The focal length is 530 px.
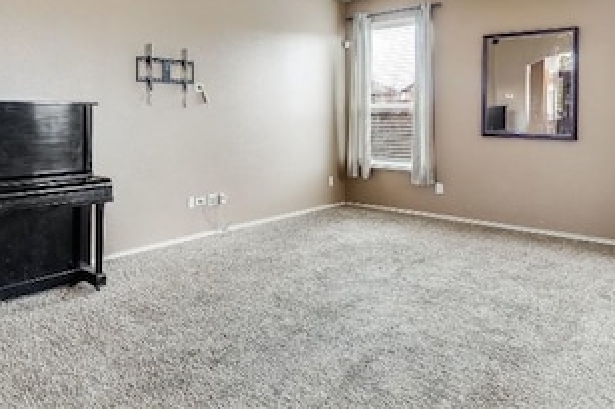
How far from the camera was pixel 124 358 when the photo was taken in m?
2.56

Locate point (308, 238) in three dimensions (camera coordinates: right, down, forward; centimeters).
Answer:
(-4, 28, 506)

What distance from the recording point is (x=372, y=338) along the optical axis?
3008 millimetres

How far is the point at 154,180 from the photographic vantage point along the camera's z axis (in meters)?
4.37

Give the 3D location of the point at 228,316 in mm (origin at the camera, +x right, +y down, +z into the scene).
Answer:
(-486, 625, 3153)

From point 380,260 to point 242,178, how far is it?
1601mm

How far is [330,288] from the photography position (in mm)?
3758

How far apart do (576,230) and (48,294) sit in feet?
15.1

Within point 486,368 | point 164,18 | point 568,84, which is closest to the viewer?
point 486,368

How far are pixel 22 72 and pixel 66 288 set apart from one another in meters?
1.51

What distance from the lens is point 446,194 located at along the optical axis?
240 inches

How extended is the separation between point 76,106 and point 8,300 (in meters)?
1.30

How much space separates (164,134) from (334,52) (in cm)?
276

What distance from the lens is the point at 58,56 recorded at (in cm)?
348

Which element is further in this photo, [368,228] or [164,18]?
[368,228]

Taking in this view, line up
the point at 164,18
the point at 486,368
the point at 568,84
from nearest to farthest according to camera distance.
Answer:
1. the point at 486,368
2. the point at 164,18
3. the point at 568,84

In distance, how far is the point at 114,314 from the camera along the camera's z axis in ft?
10.0

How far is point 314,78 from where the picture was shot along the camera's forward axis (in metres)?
6.05

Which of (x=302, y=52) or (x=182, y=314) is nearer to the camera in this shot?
(x=182, y=314)

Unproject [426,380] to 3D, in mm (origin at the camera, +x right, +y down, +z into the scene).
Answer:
(481, 742, 2605)

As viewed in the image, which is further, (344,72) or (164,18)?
(344,72)

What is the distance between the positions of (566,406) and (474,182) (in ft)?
11.9

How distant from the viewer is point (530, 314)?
3.49 meters
